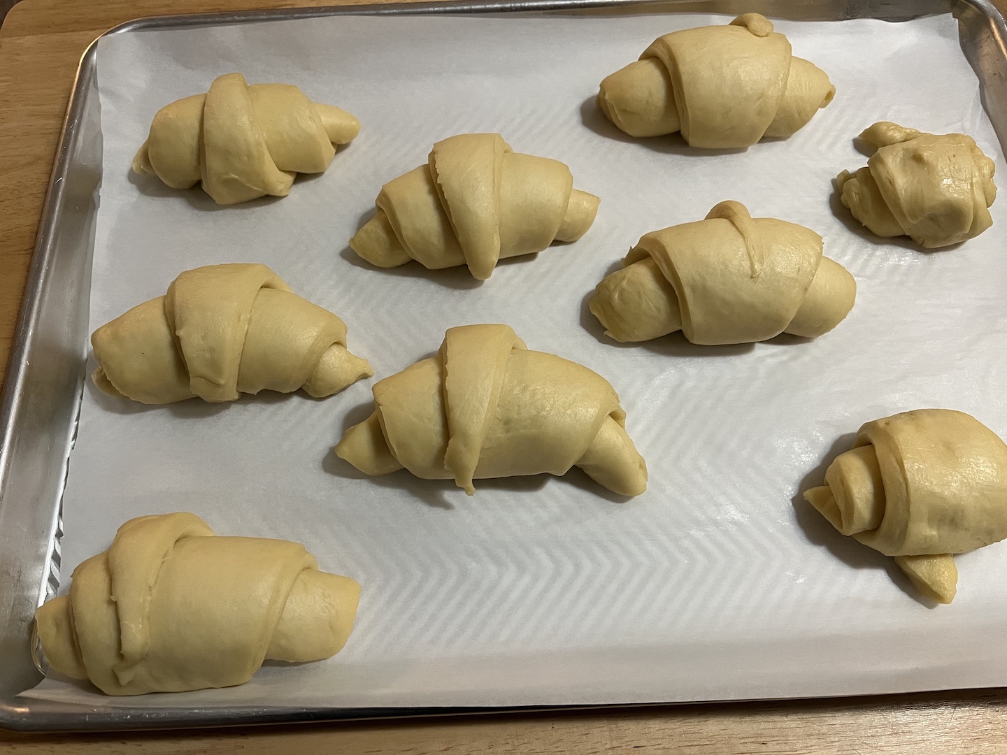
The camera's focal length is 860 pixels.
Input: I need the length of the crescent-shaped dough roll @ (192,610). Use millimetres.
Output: Looks like 123 millimeters.
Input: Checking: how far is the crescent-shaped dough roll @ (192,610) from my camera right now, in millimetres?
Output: Estimated at 323 millimeters.
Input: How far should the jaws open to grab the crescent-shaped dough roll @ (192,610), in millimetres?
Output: About 67 millimeters, judging by the image.
